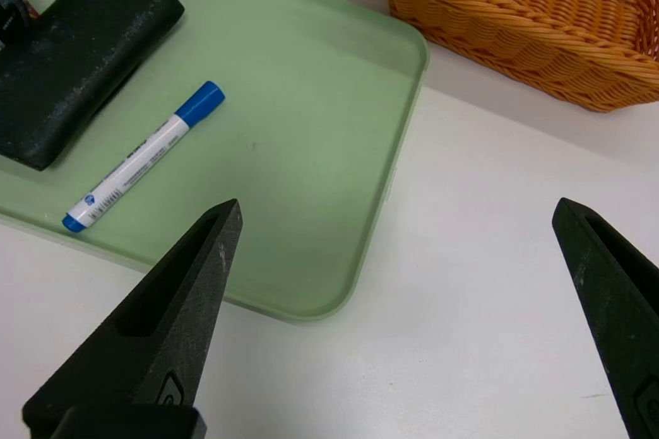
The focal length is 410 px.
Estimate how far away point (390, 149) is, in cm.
33.0
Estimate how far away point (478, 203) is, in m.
0.329
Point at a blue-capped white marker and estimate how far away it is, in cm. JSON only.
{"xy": [142, 154], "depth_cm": 28.6}
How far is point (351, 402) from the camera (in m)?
0.275
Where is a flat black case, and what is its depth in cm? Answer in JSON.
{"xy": [54, 76], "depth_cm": 27.1}
